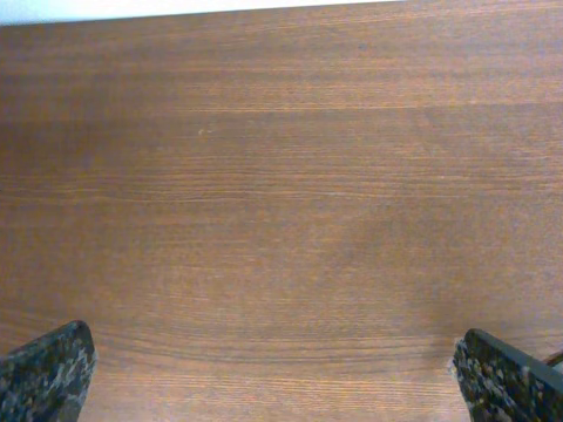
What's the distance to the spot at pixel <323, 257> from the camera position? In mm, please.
388 mm

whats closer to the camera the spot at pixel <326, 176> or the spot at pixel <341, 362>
The spot at pixel <341, 362>

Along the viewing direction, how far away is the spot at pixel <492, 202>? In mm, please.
386 mm

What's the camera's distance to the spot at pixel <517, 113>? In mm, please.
410 mm

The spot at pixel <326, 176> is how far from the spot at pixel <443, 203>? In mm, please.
124 mm

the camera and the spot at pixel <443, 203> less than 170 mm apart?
No

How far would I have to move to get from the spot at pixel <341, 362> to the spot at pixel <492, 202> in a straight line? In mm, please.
221 mm

